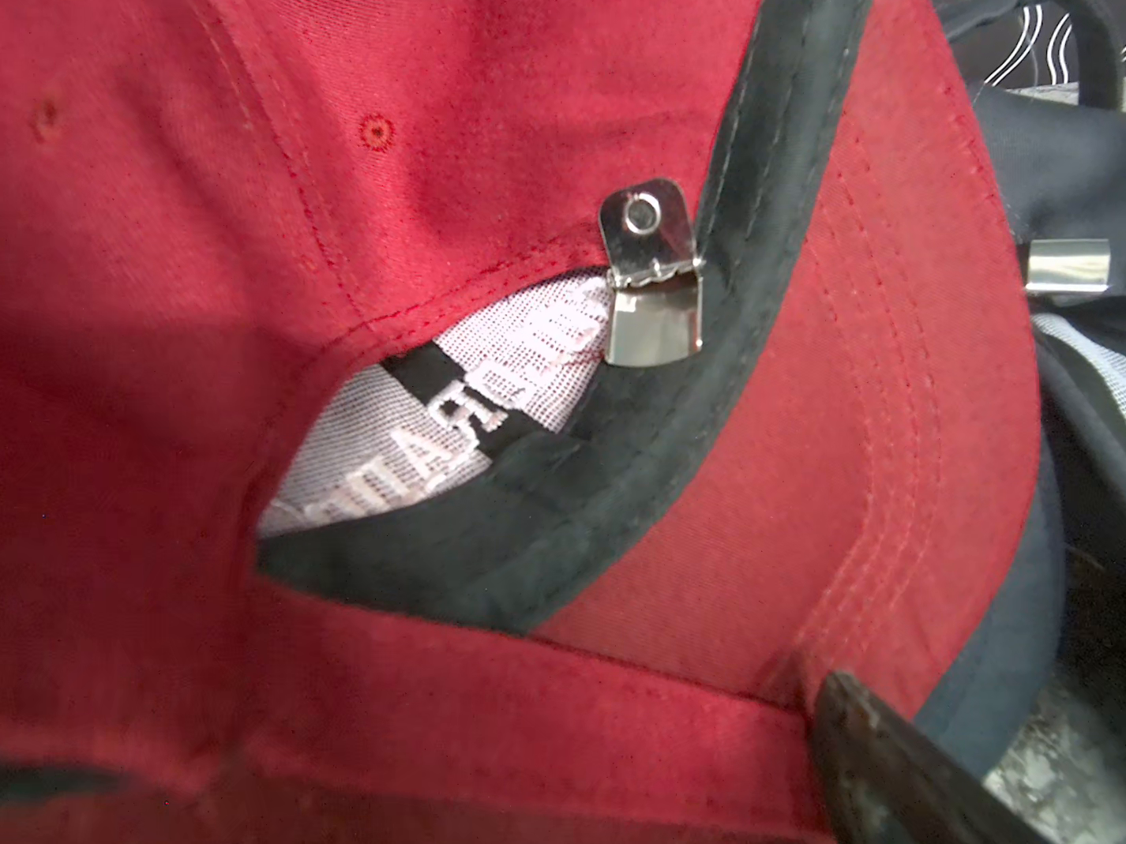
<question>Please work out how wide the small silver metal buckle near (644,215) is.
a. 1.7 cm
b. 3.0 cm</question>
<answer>a</answer>
